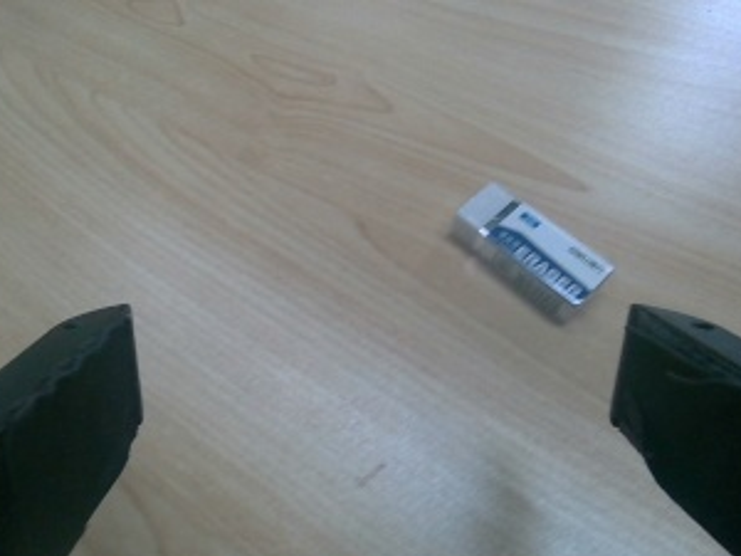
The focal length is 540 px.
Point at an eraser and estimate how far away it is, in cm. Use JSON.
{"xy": [556, 270], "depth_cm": 14.6}
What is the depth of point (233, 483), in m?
0.13
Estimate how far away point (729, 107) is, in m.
0.19
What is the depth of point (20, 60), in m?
0.21
